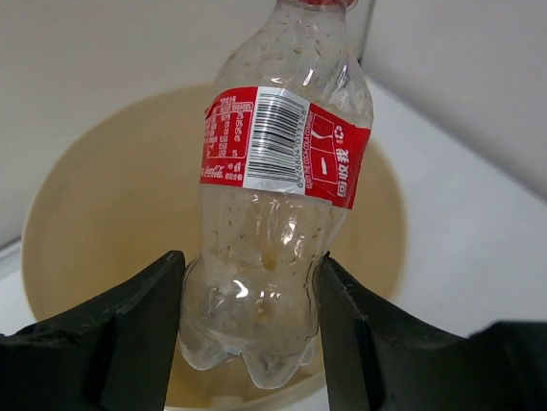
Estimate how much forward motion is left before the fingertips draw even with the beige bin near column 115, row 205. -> Something like 11.6 centimeters.
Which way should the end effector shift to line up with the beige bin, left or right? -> It's left for the beige bin.
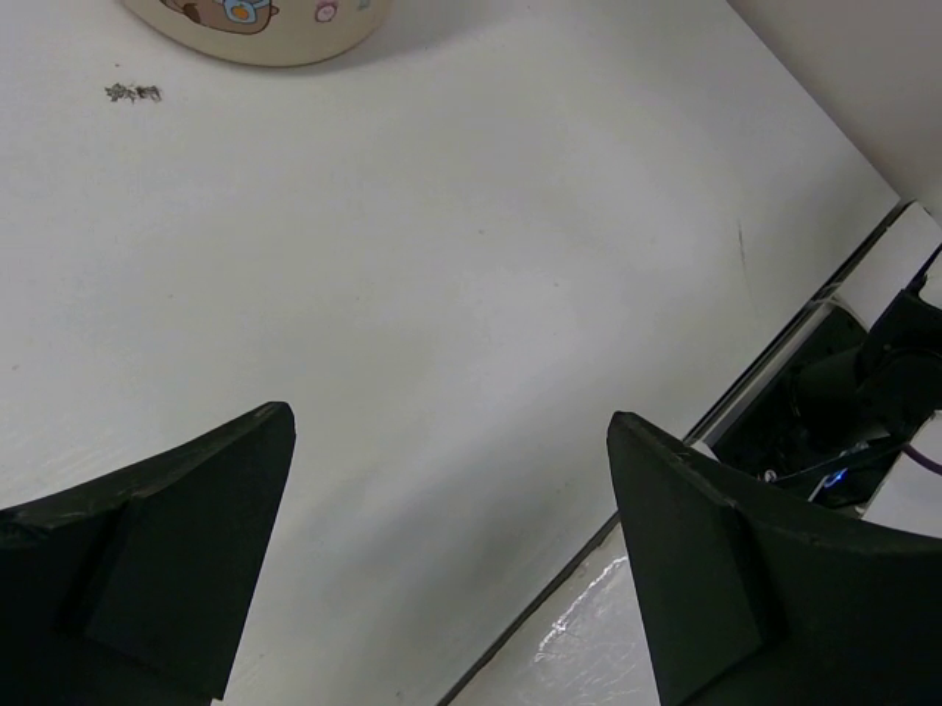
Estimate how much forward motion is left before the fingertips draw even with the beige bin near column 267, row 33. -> Something like 29.7 centimeters.
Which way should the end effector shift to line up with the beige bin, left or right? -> It's left for the beige bin.
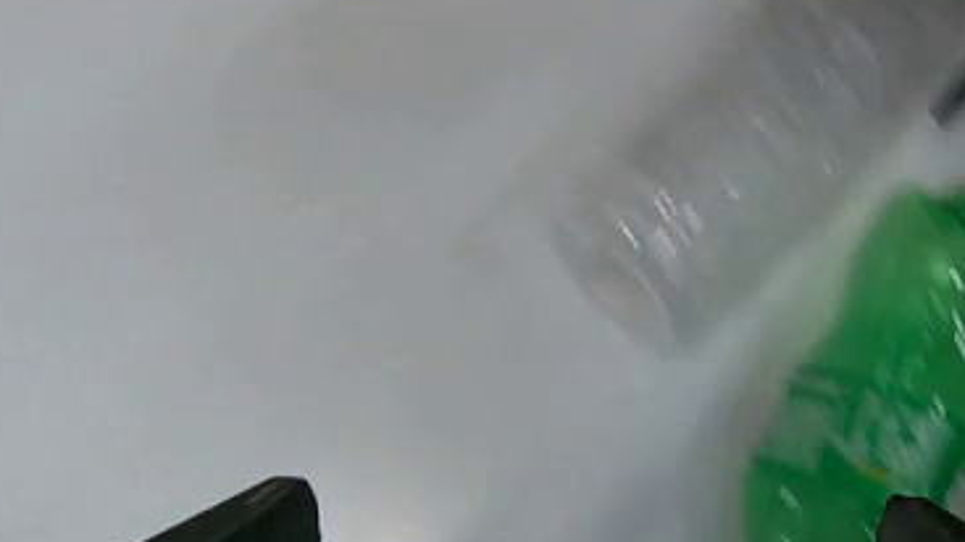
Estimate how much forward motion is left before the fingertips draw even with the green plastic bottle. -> Something like 9.4 centimeters.
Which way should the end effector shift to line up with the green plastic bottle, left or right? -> It's right for the green plastic bottle.
